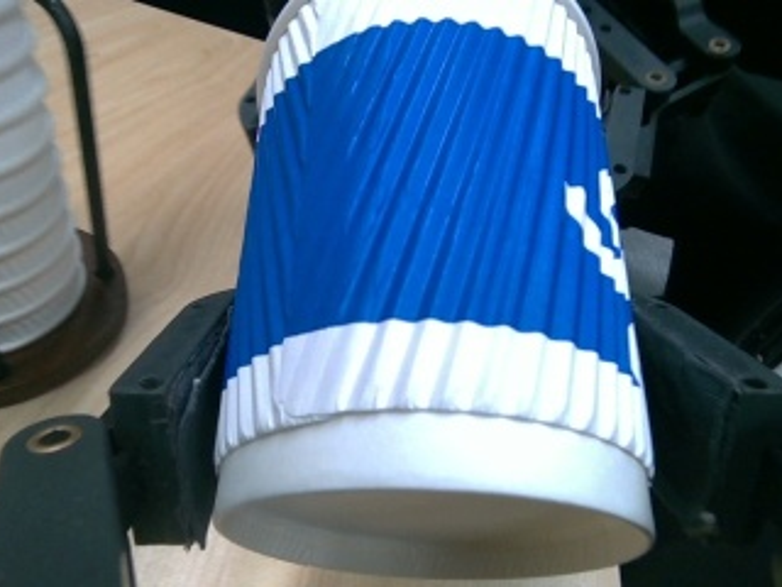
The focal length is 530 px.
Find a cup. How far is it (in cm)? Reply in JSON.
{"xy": [436, 245], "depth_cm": 6.1}
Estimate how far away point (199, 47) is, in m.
0.483
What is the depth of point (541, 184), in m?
0.066
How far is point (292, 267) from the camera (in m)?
0.066
